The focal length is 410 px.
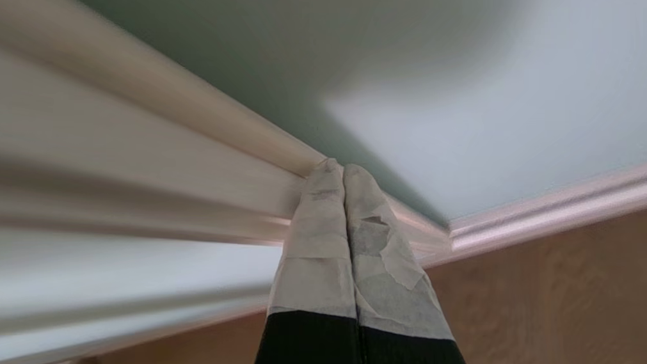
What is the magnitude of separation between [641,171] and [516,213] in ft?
0.55

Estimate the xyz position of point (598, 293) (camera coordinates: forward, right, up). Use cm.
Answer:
(66.5, 43.5, -17.8)

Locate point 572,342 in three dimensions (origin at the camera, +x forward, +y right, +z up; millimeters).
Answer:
(663, 396, -256)

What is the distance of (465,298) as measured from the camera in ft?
2.38

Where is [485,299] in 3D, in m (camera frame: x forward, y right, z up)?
(0.714, 0.277, -0.201)

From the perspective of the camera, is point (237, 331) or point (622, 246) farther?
point (237, 331)

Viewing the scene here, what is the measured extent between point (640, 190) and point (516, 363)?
32.5 cm

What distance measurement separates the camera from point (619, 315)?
0.65 metres

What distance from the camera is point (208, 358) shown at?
865 mm

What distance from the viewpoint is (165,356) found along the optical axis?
90.1cm

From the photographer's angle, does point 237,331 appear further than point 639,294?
Yes

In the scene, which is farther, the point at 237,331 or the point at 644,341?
the point at 237,331

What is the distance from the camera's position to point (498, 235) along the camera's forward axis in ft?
2.15

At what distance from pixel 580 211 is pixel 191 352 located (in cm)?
79.1

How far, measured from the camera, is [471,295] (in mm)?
723

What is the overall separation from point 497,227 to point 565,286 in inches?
6.48

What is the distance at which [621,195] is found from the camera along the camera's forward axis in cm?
60.1

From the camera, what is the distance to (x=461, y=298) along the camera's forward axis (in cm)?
72.7

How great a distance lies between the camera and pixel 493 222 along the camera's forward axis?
0.65m

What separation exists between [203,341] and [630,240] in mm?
818

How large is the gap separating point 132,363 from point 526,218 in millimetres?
889
